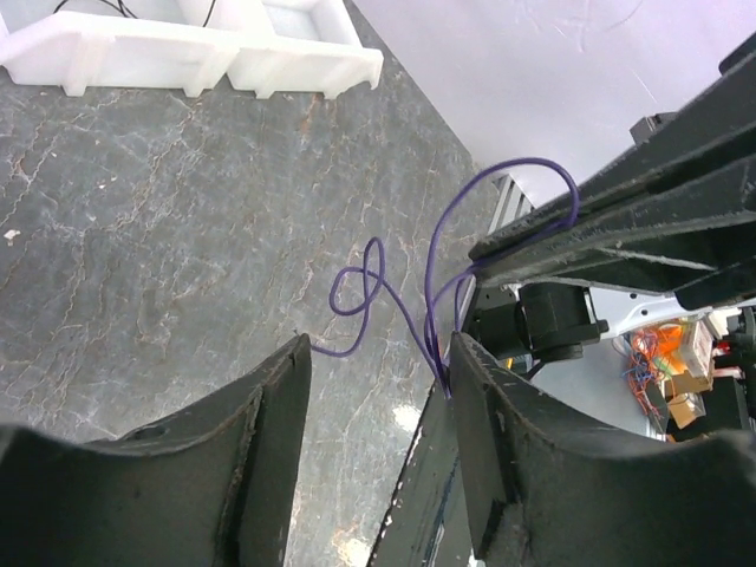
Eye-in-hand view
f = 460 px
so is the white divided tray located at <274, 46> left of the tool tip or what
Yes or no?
yes

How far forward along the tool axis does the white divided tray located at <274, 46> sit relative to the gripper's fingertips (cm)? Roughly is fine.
30 centimeters

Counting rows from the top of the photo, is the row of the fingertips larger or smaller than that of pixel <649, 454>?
smaller

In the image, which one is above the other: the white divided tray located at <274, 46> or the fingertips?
the white divided tray located at <274, 46>

